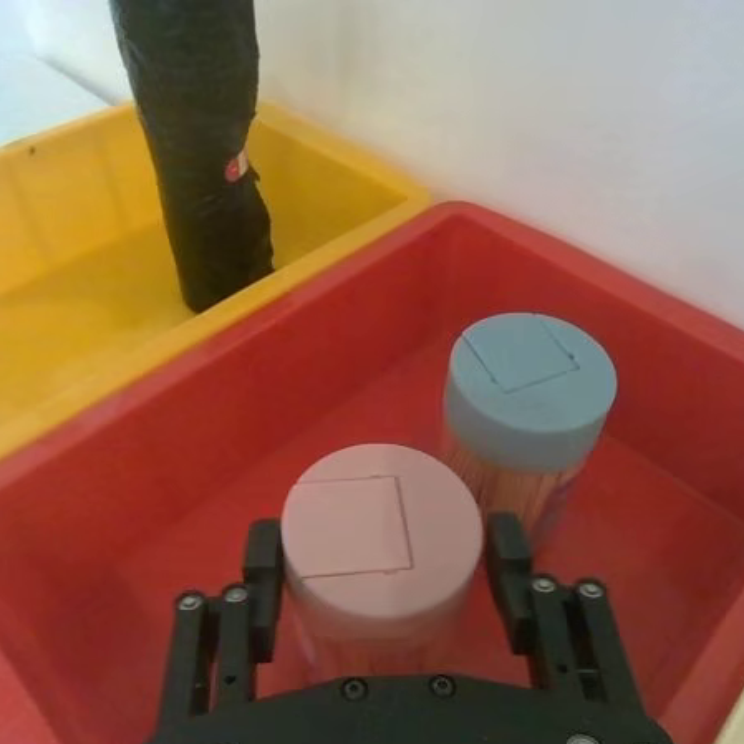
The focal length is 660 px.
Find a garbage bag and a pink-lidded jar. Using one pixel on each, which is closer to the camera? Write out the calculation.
Garbage bag: at (191, 50), depth ≈ 23.3 cm
Pink-lidded jar: at (381, 526), depth ≈ 15.9 cm
Comparison: 15.9 < 23.3
Answer: pink-lidded jar
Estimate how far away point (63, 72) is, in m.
0.542
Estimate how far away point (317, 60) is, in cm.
32.5
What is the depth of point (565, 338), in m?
0.204
